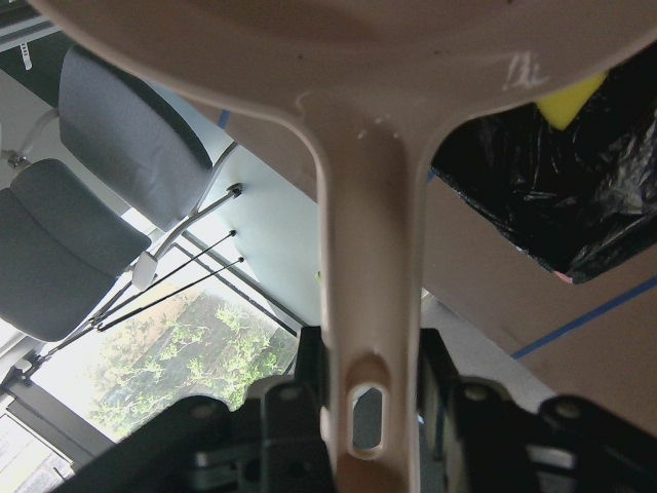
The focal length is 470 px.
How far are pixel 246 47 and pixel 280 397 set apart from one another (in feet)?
0.34

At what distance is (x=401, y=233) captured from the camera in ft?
0.45

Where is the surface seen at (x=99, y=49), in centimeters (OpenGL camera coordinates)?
(-5.9, 5.0, -12.0)

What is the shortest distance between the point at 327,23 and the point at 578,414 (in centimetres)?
12.6

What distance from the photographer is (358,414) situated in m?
0.24

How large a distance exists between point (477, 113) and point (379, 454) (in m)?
0.11

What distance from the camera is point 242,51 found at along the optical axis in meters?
0.14

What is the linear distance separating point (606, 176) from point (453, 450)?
0.32 meters

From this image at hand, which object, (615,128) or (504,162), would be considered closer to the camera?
(615,128)

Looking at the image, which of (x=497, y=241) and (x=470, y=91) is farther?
(x=497, y=241)

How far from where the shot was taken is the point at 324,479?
0.08 metres

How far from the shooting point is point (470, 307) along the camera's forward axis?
587 millimetres

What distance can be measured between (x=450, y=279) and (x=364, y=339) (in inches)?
17.76

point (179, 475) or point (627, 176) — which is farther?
point (627, 176)

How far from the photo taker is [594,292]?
49.6 cm

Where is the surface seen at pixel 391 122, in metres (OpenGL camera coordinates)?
(0.017, 0.036, -0.139)

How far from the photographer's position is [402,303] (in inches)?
5.56

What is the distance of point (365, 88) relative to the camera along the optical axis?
0.462 feet

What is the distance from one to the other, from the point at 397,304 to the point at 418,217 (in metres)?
0.03

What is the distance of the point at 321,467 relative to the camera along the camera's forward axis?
0.08 metres

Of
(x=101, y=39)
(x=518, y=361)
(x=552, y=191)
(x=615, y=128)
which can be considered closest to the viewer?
(x=101, y=39)

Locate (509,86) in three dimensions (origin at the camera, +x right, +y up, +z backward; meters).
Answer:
(0.052, 0.046, -0.139)

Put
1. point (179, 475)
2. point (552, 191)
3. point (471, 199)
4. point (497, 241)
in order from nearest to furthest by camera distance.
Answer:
point (179, 475), point (552, 191), point (471, 199), point (497, 241)
